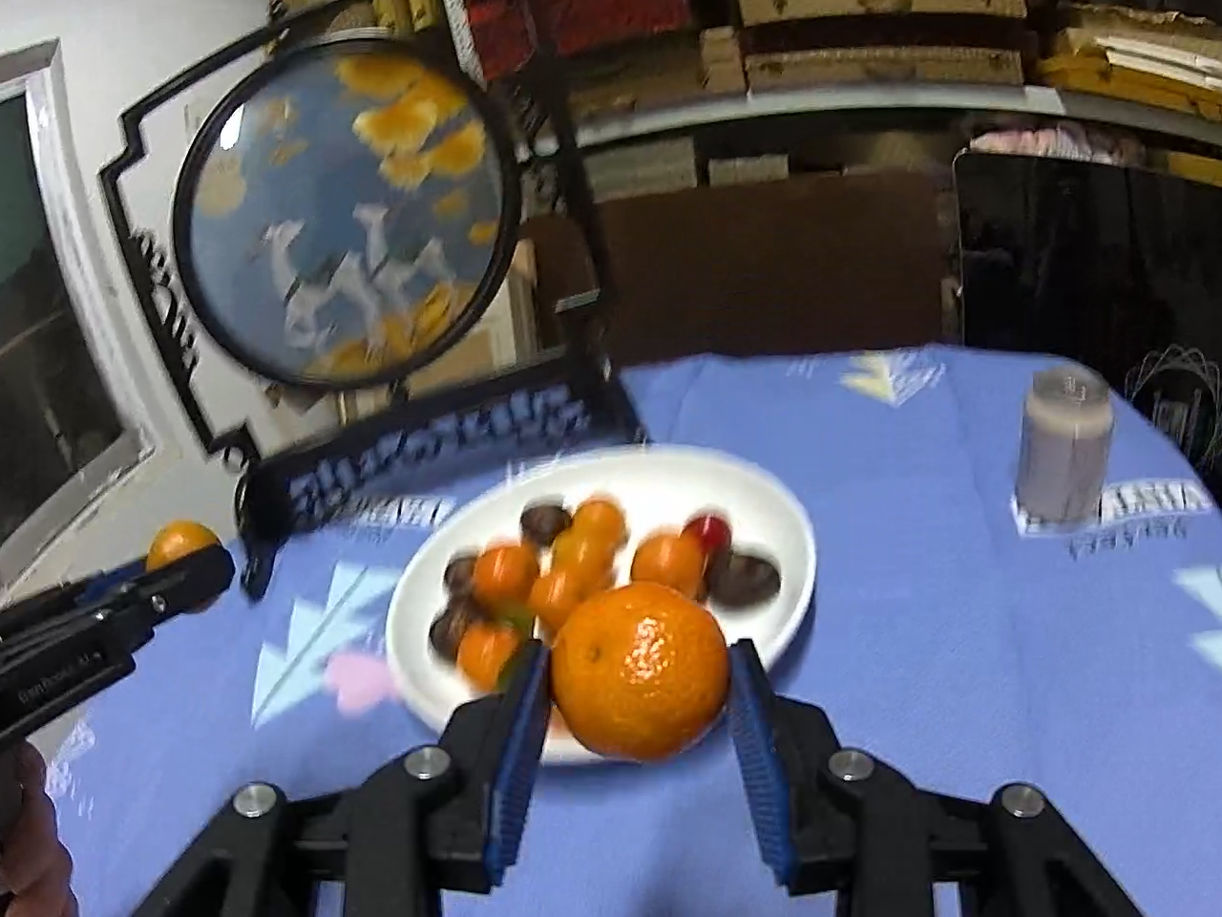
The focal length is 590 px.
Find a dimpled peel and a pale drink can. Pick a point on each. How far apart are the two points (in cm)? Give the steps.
Dimpled peel: pixel (642, 671), depth ≈ 10.8 cm
Pale drink can: pixel (1066, 452), depth ≈ 28.2 cm
Offset in the image plane ≈ 26.5 cm
Depth offset = 28.2 - 10.8 = 17.4 cm
Straight-line distance = √(offset in the image plane² + depth offset²) = √(26.5² + 17.4²) = 31.7 cm
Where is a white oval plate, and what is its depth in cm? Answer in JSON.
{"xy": [770, 519], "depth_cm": 35.3}
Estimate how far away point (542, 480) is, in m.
0.44
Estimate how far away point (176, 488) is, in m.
1.07
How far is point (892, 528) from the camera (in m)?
0.36
